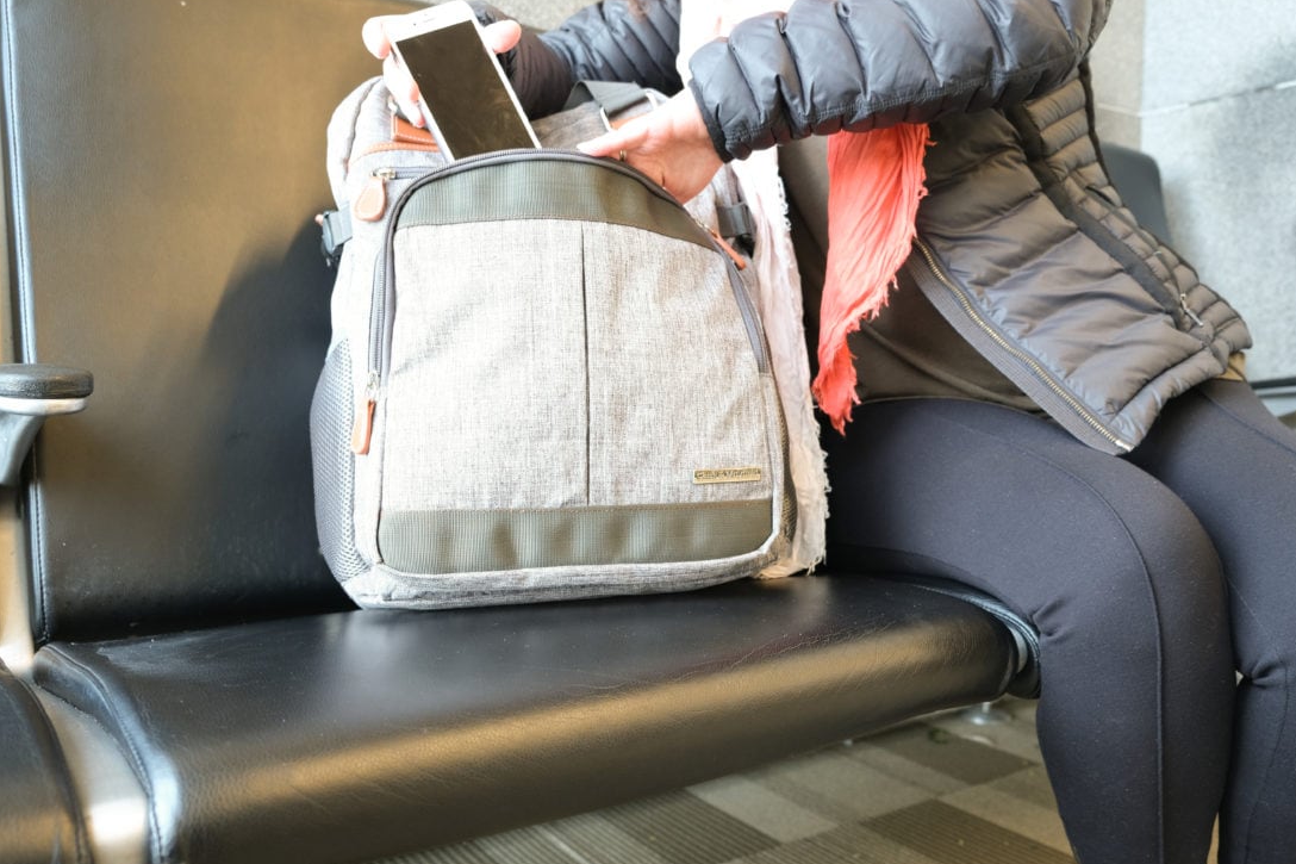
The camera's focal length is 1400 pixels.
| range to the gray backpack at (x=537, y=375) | 0.915 m |
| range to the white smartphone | 1.024 m |
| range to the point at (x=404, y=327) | 0.915 m |
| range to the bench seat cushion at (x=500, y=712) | 0.762 m |
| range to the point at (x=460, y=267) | 0.925 m |
